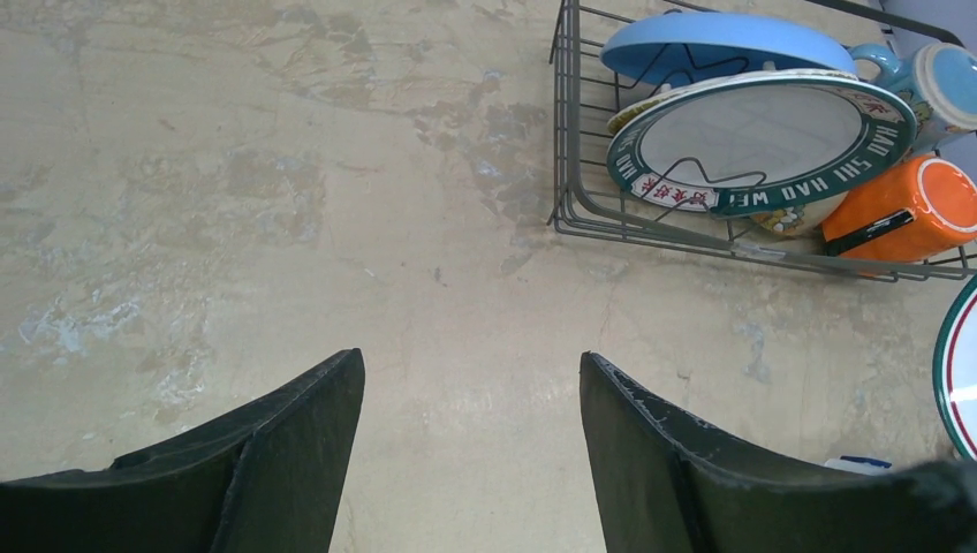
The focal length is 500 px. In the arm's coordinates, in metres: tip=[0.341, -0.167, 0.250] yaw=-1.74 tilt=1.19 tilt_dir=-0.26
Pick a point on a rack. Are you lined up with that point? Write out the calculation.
Rack: pixel (636, 221)
Spot straight below the gripper: (409, 417)
Gap right in the image ≈ 0.171 m
Gap up in the image ≈ 0.155 m
Image right, in the arm's axes = (cos(yaw), sin(yaw)) = (cos(-1.74), sin(-1.74)) = (-0.168, -0.986)
Image up, in the arm's axes = (-sin(yaw), cos(yaw)) = (0.986, -0.168)
Move = gap right * image right + gap up * image up = 0.171 * (-0.168, -0.986) + 0.155 * (0.986, -0.168) = (0.124, -0.195) m
New position = tip + move = (0.341, -0.167) + (0.124, -0.195) = (0.465, -0.362) m
Length of the move = sqrt(0.124^2 + (-0.195)^2) = 0.231 m
Lined up (within 0.02 m)? 0.231 >= 0.02, so no
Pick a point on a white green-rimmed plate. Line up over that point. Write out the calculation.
White green-rimmed plate: pixel (792, 135)
Spot straight below the gripper: (409, 417)
Gap right in the image ≈ 0.252 m
Gap up in the image ≈ 0.193 m
Image right, in the arm's axes = (cos(yaw), sin(yaw)) = (cos(-1.74), sin(-1.74)) = (-0.168, -0.986)
Image up, in the arm's axes = (-sin(yaw), cos(yaw)) = (0.986, -0.168)
Move = gap right * image right + gap up * image up = 0.252 * (-0.168, -0.986) + 0.193 * (0.986, -0.168) = (0.148, -0.281) m
New position = tip + move = (0.341, -0.167) + (0.148, -0.281) = (0.489, -0.448) m
Length of the move = sqrt(0.148^2 + (-0.281)^2) = 0.318 m
Lined up to begin with (within 0.02 m)? 0.318 >= 0.02, so no
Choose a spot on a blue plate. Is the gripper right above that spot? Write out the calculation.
Blue plate: pixel (706, 45)
Spot straight below the gripper: (409, 417)
Gap right in the image ≈ 0.171 m
Gap up in the image ≈ 0.234 m
Image right, in the arm's axes = (cos(yaw), sin(yaw)) = (cos(-1.74), sin(-1.74)) = (-0.168, -0.986)
Image up, in the arm's axes = (-sin(yaw), cos(yaw)) = (0.986, -0.168)
Move = gap right * image right + gap up * image up = 0.171 * (-0.168, -0.986) + 0.234 * (0.986, -0.168) = (0.202, -0.208) m
New position = tip + move = (0.341, -0.167) + (0.202, -0.208) = (0.543, -0.375) m
Length of the move = sqrt(0.202^2 + (-0.208)^2) = 0.290 m
Lined up (within 0.02 m)? 0.290 >= 0.02, so no
